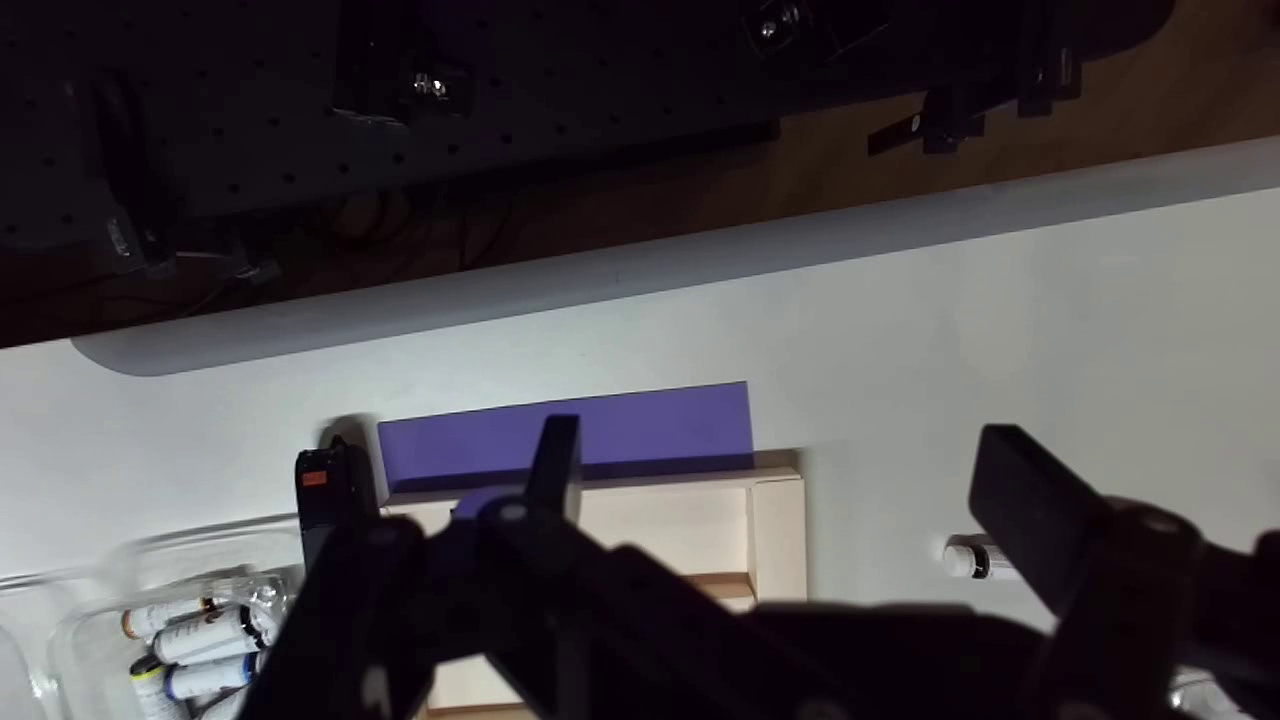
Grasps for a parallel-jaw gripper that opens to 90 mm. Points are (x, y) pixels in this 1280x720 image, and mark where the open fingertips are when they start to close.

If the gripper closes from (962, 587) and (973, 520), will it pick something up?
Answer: Yes

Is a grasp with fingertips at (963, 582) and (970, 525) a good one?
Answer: Yes

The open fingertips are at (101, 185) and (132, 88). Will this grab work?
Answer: No

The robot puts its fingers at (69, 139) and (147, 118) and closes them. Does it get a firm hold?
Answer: Yes

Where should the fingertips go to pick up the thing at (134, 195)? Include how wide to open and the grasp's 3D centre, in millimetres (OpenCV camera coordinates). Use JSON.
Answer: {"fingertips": [[77, 195], [188, 172]], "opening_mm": 66, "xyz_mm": [-291, -103, 420]}

